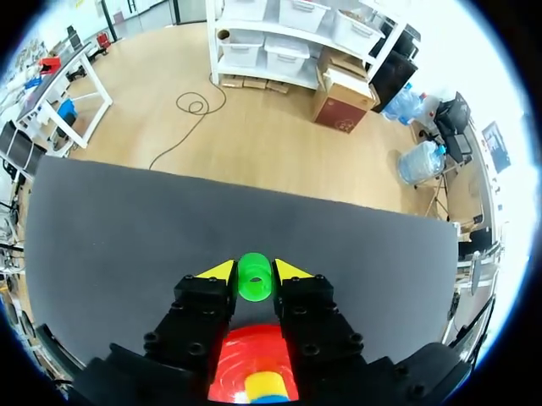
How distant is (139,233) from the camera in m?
0.19

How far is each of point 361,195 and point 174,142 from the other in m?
1.31

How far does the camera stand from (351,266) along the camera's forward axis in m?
0.21

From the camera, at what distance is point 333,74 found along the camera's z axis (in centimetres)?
85.9

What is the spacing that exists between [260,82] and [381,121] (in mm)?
1178

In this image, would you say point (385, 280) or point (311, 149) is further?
point (311, 149)

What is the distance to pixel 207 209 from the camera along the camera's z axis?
0.21 meters

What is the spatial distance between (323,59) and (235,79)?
0.71 meters

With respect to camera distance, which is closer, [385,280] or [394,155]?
[385,280]

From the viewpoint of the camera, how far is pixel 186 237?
19.8 centimetres

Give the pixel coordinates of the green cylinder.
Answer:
(254, 281)

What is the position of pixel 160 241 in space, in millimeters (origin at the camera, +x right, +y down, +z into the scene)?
(-124, 54, 192)

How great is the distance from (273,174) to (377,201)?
0.78m

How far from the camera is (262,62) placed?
1.08m

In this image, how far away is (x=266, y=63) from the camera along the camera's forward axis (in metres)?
1.08

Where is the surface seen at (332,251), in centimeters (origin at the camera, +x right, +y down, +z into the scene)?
(9.2, 7.0, 21.1)

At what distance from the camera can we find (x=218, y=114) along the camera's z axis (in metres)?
1.14
